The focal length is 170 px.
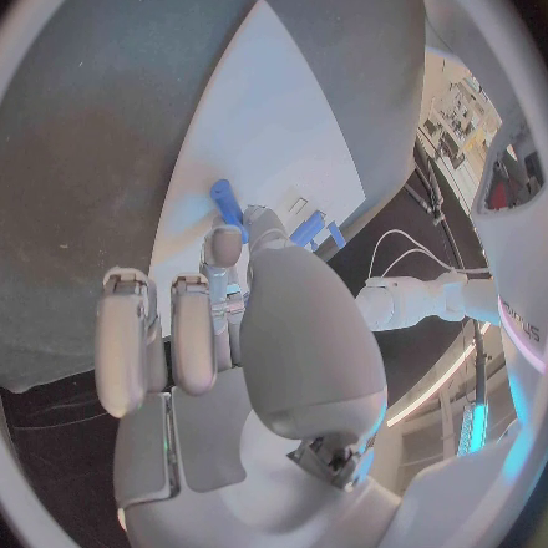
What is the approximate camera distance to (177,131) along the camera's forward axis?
6.9cm

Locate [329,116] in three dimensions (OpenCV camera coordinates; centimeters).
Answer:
(5.0, -10.7, 11.6)

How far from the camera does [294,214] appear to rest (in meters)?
0.205

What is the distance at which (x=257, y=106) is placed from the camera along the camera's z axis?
0.266 feet

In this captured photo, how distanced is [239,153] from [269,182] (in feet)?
0.142

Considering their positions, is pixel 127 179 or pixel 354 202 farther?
pixel 354 202

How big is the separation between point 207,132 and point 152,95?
0.117 feet

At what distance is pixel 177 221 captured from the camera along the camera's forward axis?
112 mm

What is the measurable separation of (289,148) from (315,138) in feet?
0.094

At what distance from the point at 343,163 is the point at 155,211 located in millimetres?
207

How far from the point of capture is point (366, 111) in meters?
0.134

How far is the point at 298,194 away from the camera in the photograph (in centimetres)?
18.0

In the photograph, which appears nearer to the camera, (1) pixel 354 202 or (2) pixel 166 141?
(2) pixel 166 141

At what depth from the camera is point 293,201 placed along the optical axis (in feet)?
0.602

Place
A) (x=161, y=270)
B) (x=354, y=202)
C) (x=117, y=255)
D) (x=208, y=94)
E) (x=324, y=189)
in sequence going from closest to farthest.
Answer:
(x=208, y=94) < (x=117, y=255) < (x=161, y=270) < (x=324, y=189) < (x=354, y=202)

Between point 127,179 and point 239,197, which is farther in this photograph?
point 239,197

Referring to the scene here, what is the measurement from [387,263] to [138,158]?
0.798 meters

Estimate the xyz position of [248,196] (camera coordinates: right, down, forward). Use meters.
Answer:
(-0.022, -0.054, 0.138)

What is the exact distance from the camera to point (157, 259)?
12.8cm

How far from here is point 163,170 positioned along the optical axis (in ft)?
0.262

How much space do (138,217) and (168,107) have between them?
0.210ft

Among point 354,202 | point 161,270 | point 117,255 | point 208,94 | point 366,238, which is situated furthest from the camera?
point 366,238

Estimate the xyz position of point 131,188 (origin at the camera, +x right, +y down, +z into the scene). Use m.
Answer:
(-0.085, -0.041, 0.073)
